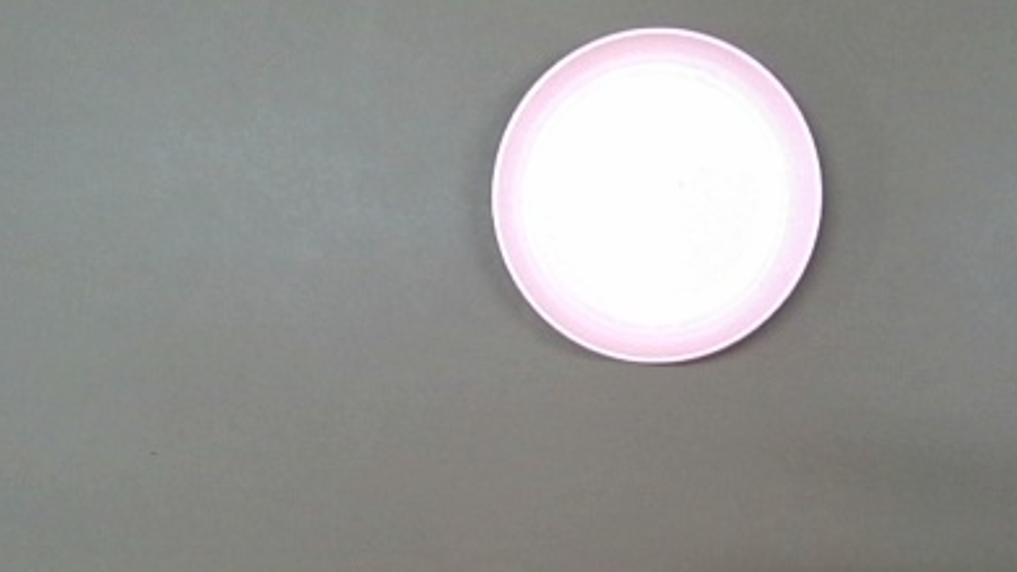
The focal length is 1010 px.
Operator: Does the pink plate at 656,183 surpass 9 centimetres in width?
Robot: yes
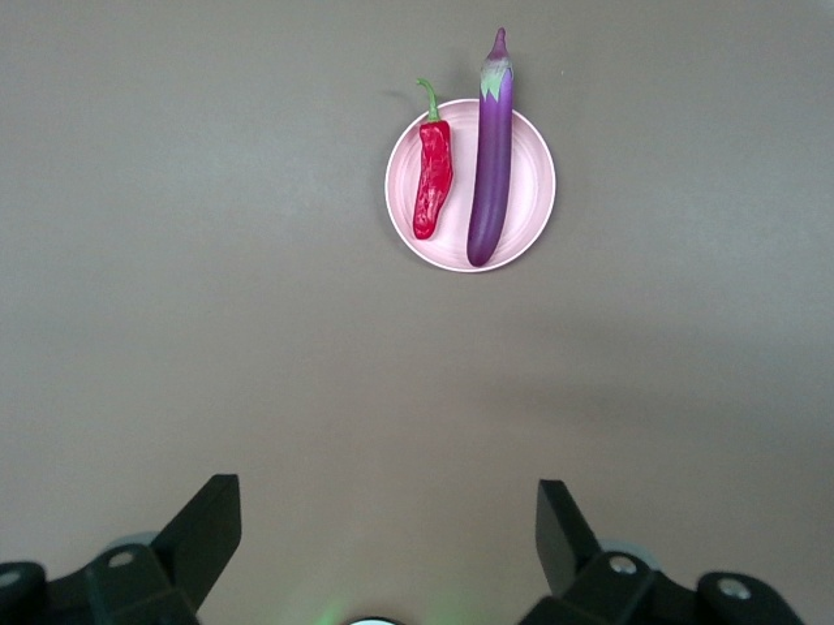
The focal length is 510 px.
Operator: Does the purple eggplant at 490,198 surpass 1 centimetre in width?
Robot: yes
